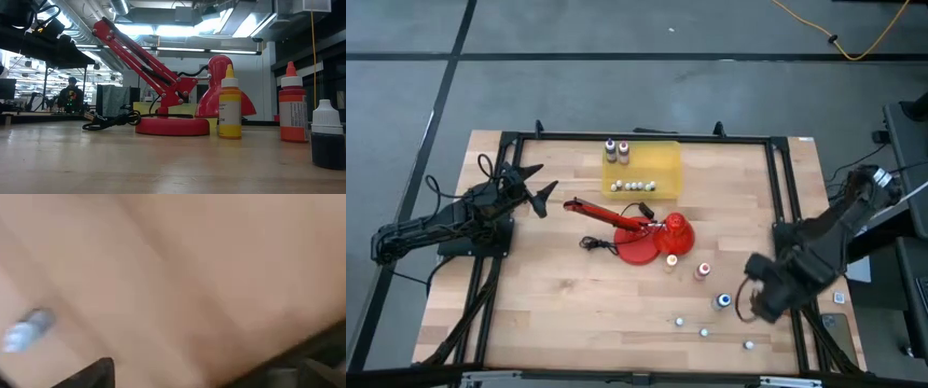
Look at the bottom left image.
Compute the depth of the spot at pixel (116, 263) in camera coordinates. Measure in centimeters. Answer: 24.9
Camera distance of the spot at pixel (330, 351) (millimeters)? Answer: 252
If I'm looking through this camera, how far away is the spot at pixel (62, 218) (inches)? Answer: 9.4
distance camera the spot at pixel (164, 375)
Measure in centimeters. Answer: 28.1
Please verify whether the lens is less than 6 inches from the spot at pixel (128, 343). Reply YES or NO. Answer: NO
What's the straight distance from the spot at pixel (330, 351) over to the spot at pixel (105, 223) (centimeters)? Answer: 19.2
